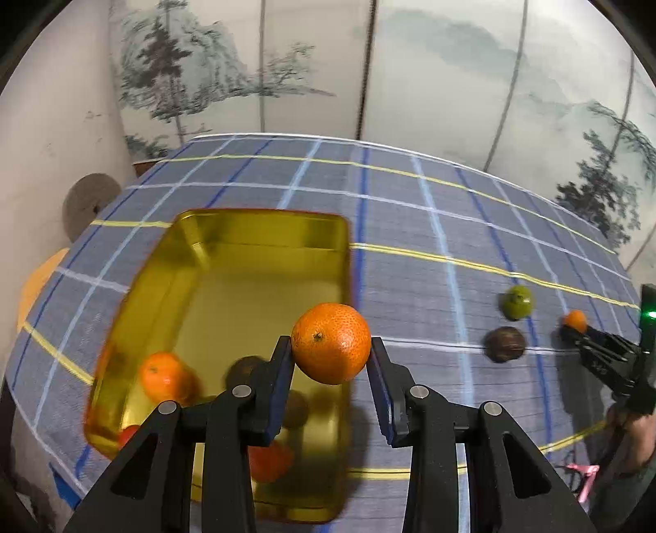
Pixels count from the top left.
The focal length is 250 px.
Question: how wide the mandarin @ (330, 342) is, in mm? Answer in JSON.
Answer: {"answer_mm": 35}

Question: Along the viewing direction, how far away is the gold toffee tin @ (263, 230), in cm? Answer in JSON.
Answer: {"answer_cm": 24.4}

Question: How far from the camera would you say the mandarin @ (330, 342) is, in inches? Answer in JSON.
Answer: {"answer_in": 3.8}

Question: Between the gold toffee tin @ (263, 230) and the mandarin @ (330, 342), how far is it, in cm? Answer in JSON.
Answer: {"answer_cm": 17.7}

